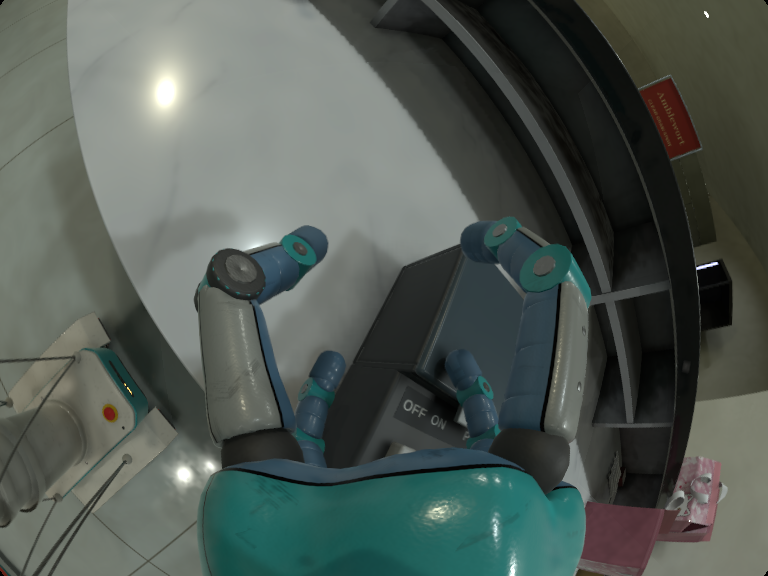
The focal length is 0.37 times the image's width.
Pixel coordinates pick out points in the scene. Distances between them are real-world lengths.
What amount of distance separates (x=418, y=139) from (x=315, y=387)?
0.288 metres

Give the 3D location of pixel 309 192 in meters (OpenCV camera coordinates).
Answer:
(-0.059, -0.075, 0.213)

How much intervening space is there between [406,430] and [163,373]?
2.981 feet

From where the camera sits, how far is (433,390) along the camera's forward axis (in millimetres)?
158

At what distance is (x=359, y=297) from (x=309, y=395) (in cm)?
10.7

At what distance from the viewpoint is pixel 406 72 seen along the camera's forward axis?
0.325 metres

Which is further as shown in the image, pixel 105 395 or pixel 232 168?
pixel 105 395

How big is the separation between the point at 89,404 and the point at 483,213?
0.915 m

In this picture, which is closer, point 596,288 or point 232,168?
point 232,168

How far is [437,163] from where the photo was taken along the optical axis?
31.0 centimetres

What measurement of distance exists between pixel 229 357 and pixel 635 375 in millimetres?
691

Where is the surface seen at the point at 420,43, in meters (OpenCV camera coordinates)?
(0.065, -0.433, 0.377)

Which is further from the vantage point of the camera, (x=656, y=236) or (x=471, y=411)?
(x=656, y=236)

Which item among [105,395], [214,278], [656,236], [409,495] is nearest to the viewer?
[409,495]

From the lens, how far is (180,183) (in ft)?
0.514

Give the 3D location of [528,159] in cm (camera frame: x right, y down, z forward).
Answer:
(29.1, -25.9, 48.9)

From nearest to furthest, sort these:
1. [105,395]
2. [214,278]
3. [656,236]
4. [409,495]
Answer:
[409,495]
[214,278]
[656,236]
[105,395]

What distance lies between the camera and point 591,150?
1.302ft

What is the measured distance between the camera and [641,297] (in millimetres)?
462

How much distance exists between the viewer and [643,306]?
18.36 inches

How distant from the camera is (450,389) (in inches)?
5.86

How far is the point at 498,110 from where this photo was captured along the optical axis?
18.53 inches

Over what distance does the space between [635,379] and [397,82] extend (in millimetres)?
696
